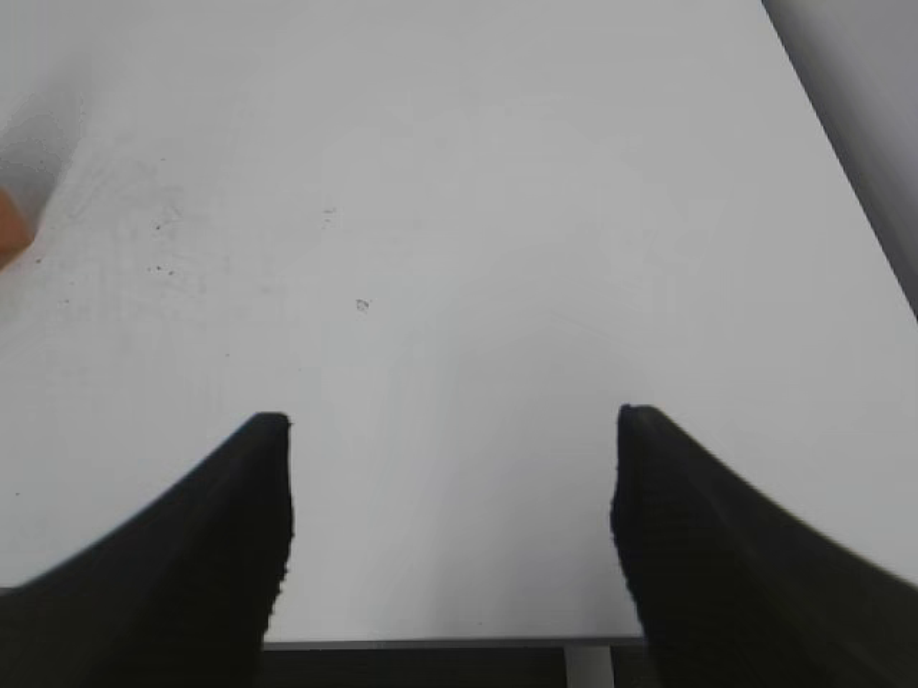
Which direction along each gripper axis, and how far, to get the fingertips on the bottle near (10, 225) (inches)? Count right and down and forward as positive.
[-10.5, 2.2, 12.9]
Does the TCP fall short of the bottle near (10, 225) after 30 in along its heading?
no
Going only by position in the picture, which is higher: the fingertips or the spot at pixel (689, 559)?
the fingertips
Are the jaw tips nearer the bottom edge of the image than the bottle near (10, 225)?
yes
